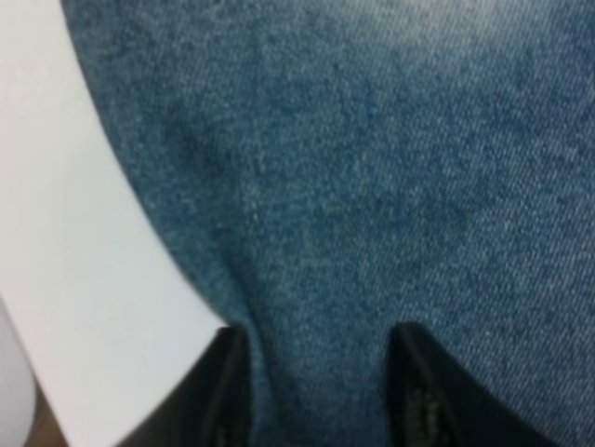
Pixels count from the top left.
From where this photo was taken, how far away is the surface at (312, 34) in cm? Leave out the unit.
10.6
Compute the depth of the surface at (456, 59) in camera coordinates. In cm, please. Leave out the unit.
10.8
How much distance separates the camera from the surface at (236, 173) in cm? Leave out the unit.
11.0
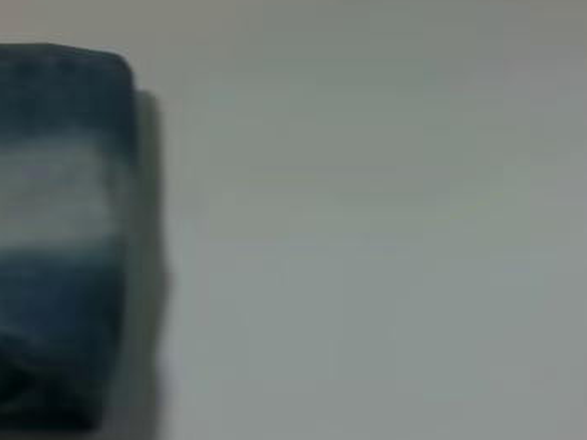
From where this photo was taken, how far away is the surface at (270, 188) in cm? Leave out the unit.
52.9
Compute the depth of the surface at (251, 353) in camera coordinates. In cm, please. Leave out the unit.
45.3
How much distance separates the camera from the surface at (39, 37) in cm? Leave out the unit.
61.4
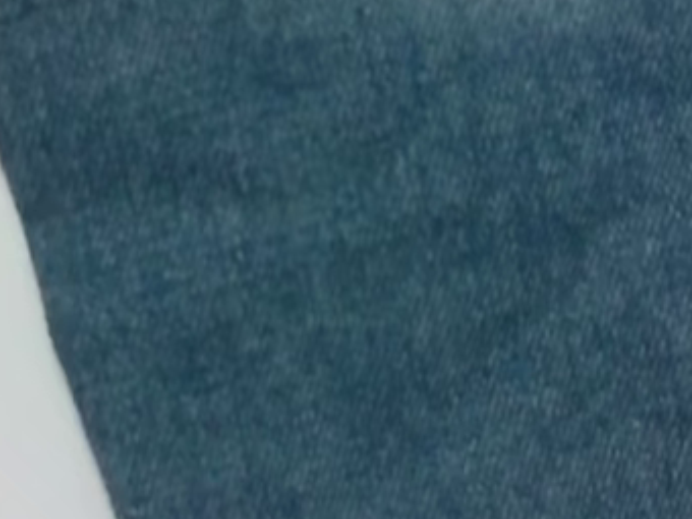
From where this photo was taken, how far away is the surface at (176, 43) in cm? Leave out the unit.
14.8
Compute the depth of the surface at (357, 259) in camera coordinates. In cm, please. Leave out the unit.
15.3
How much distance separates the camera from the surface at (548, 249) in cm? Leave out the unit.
15.5
